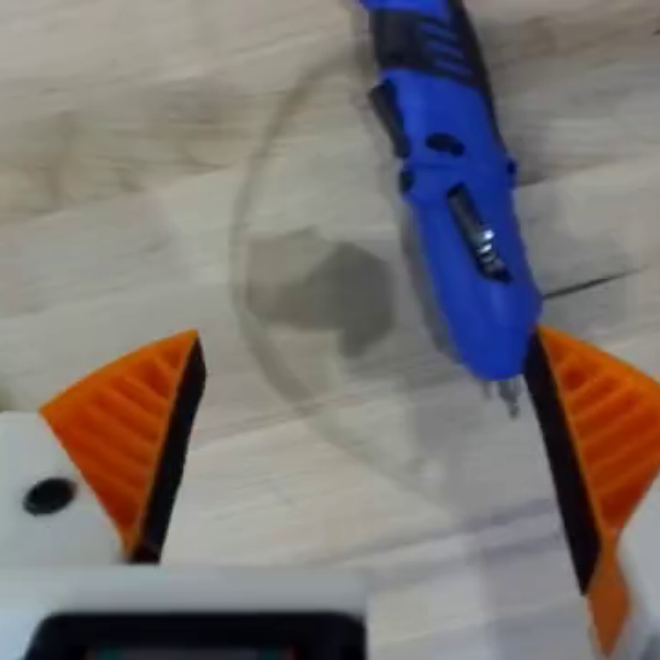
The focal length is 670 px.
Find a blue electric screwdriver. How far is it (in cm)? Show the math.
Location: (431, 99)
Edge pixels: (405, 198), (514, 166)
Size in pixels = √((514 - 405)² + (198 - 166)²) = 114 px
Actual size ≈ 5.2 cm
Depth = focal length × actual size / size in pixels = 670 × 5.2 / 114 = 30.6 cm
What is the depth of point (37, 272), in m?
0.349
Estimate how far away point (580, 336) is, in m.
0.357
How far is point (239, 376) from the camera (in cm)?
35.9
